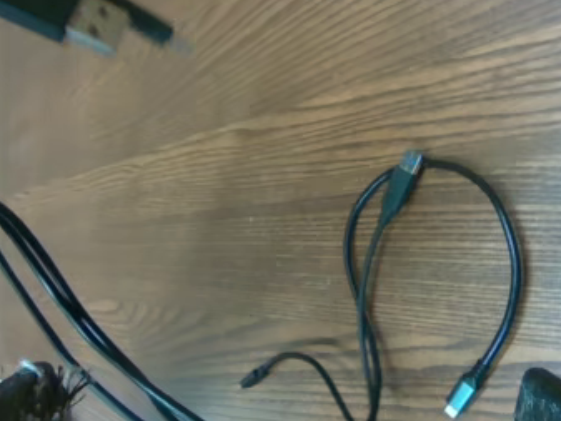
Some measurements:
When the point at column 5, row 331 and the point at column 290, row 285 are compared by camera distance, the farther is the point at column 5, row 331.
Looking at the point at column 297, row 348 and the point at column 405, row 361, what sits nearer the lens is the point at column 405, row 361.
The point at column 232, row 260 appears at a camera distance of 46.5 centimetres.
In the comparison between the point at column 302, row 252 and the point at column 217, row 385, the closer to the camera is the point at column 302, row 252.
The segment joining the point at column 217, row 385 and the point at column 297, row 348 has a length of 11.2 centimetres.
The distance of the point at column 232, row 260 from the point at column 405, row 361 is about 18.5 centimetres.
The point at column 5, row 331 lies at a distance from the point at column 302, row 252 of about 73.7 centimetres.
